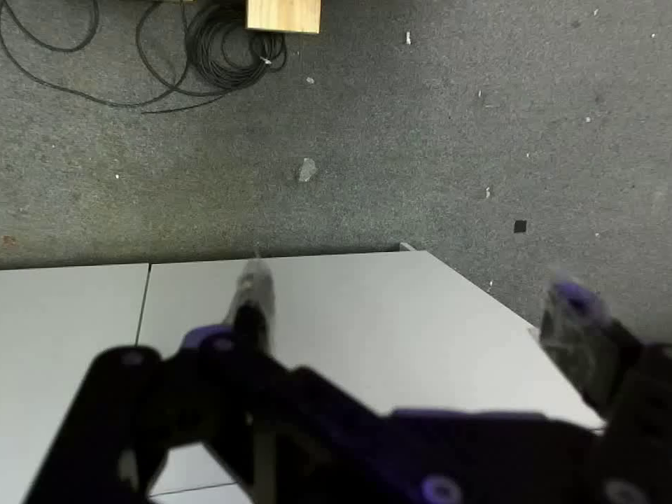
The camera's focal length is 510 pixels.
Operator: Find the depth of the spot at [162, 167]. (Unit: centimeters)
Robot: 104.4 centimeters
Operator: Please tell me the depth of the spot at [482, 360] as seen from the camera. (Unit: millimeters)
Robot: 682 millimeters
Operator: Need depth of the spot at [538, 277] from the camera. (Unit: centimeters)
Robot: 136.4 centimeters
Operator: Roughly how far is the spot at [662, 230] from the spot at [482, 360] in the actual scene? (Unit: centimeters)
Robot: 102.3 centimeters
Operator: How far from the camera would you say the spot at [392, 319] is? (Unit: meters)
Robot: 0.788 meters
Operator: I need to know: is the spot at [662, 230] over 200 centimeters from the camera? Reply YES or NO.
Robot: NO
